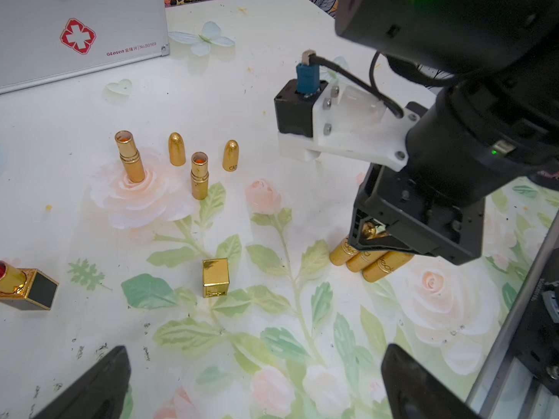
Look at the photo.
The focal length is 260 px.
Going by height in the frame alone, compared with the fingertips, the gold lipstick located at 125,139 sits higher.
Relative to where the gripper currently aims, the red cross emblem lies 0.235 m to the left and 0.131 m up.
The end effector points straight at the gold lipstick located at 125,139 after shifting 0.136 m to the left and 0.034 m up.
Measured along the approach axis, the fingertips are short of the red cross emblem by 0.337 m.
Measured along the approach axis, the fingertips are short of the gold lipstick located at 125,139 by 0.205 m.
